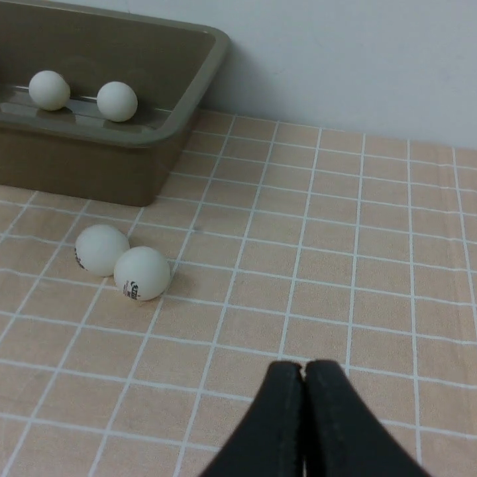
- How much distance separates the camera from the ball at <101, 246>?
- 17.7 in
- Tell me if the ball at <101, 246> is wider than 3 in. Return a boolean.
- false
